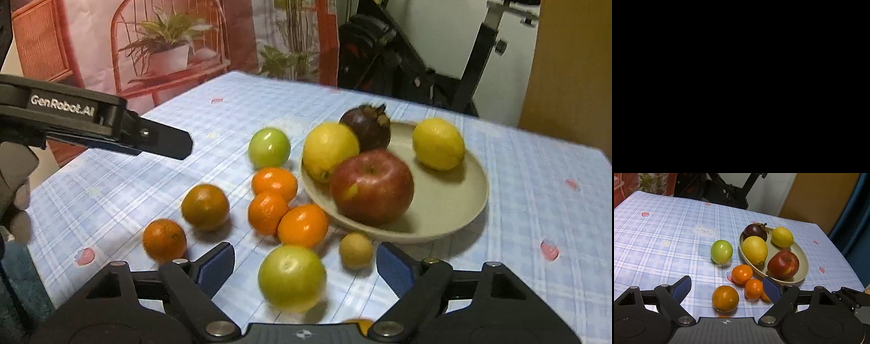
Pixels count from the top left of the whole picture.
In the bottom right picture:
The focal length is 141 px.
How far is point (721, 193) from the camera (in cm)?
111.6
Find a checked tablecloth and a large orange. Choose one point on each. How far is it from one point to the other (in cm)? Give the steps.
Checked tablecloth: pixel (654, 238), depth ≈ 29.8 cm
Large orange: pixel (725, 299), depth ≈ 19.5 cm
Gap in the image plane ≈ 19.2 cm
Depth gap = 29.8 − 19.5 = 10.3 cm
Distance = √(gap in the image plane² + depth gap²) = √(19.2² + 10.3²) = 21.8 cm
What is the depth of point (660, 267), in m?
0.24
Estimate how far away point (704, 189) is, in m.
1.15
